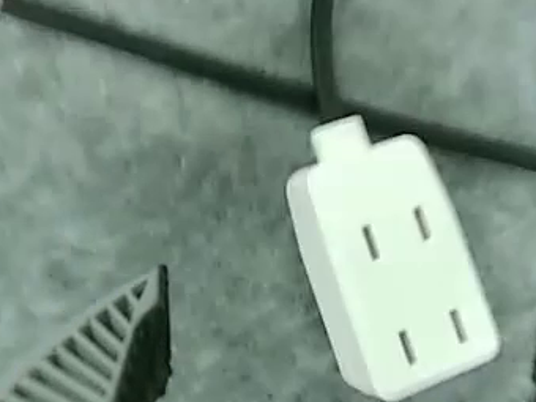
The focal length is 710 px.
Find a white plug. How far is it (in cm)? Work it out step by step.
Position in the image: (387, 259)
Edge pixels: (338, 121), (430, 385)
Size in pixels = sqrt((430 - 338)^2 + (385 - 121)^2) = 280 px
True size: about 5.6 cm
Distance from the camera = focal length * true size / size in pixels = 710 * 5.6 / 280 = 14.2 cm
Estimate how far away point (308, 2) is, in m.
0.16
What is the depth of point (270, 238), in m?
0.16
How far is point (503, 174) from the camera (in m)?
0.17
